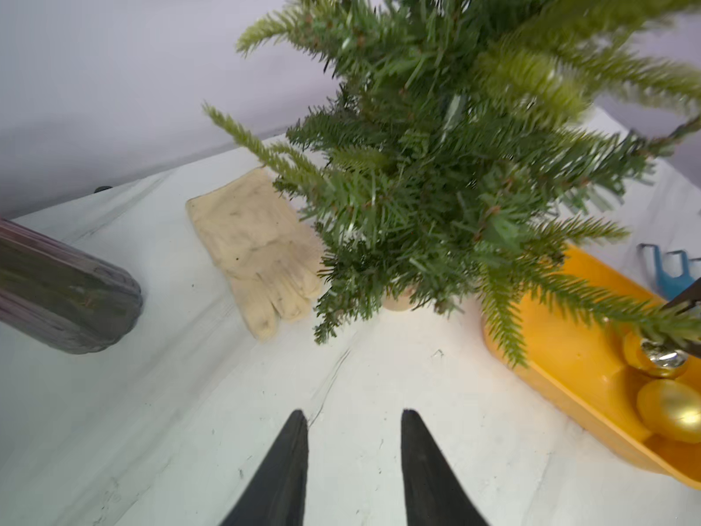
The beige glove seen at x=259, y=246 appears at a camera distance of 429 mm.
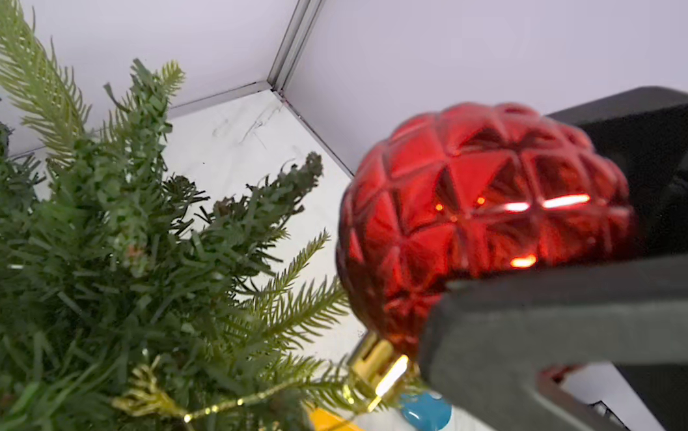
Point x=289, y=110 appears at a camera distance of 798 mm.
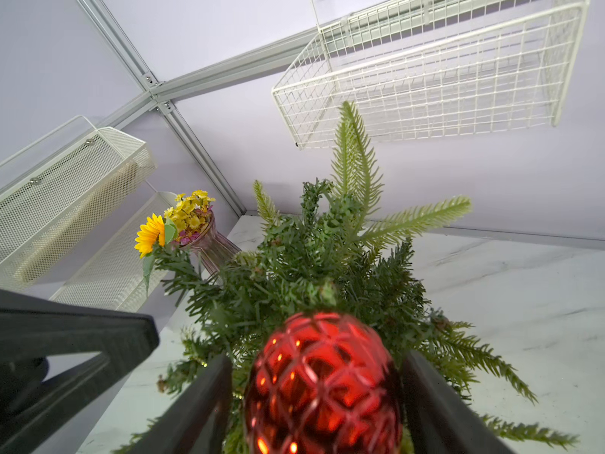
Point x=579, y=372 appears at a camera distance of 326 mm.
